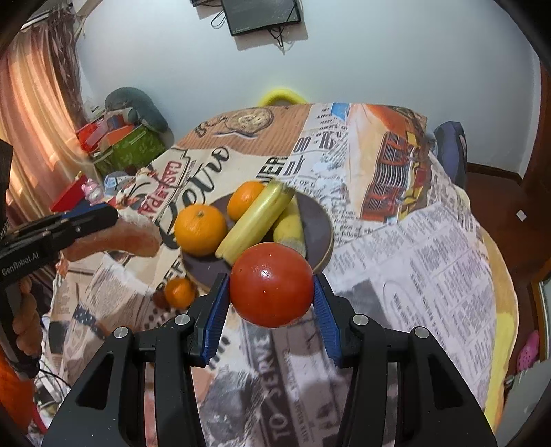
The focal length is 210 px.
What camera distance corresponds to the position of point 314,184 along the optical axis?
333mm

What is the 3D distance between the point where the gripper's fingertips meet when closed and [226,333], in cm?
10.4

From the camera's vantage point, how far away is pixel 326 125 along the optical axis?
0.428 m

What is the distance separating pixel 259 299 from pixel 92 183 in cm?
107.3

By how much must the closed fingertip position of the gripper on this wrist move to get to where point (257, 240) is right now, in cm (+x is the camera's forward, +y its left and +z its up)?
(10.3, 1.4, 2.3)

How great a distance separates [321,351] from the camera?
169mm

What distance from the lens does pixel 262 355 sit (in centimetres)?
17.4

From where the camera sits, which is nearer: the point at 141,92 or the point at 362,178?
the point at 362,178

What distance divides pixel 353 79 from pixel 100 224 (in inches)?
51.46

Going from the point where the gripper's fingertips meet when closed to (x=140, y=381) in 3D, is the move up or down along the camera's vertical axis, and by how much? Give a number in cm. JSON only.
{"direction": "down", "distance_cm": 2.0}

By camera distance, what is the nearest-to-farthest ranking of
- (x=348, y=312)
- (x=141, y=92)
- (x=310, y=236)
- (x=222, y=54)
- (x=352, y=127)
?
1. (x=348, y=312)
2. (x=310, y=236)
3. (x=352, y=127)
4. (x=222, y=54)
5. (x=141, y=92)

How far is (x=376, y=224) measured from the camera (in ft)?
0.819

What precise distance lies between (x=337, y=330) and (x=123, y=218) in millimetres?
179

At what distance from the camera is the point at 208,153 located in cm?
46.2

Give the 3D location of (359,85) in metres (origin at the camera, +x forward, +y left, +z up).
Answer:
(0.942, -0.515, 0.815)

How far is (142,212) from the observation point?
358 mm

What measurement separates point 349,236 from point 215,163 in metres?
0.307

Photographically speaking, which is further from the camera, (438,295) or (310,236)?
(310,236)

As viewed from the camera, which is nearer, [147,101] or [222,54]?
[222,54]

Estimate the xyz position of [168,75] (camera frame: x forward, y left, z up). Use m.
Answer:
(1.073, 0.699, 1.059)

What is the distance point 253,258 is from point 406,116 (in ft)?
1.764

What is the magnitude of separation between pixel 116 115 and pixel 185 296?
1625 mm

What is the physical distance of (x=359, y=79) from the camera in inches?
36.06

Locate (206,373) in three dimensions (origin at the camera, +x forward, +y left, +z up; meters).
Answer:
(0.163, 0.061, -0.141)

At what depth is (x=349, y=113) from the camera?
0.428 m

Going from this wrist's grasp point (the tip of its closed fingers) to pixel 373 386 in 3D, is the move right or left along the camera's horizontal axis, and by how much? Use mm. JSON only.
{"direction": "right", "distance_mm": 29}

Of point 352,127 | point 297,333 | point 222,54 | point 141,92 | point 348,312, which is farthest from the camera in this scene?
point 141,92
